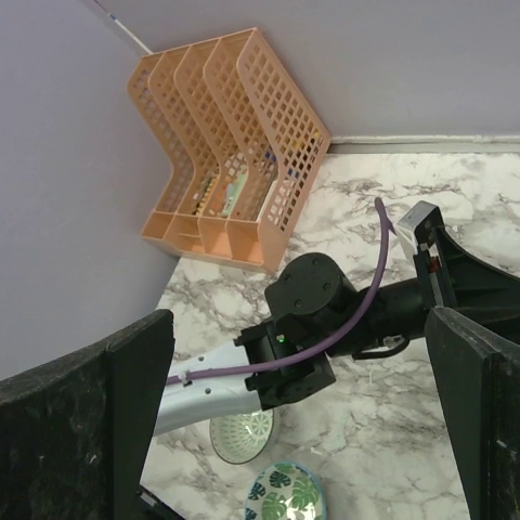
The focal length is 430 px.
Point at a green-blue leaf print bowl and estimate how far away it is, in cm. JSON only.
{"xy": [285, 492], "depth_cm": 58.9}
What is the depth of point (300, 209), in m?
0.84
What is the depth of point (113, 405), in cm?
10.3
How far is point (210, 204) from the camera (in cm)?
88.3
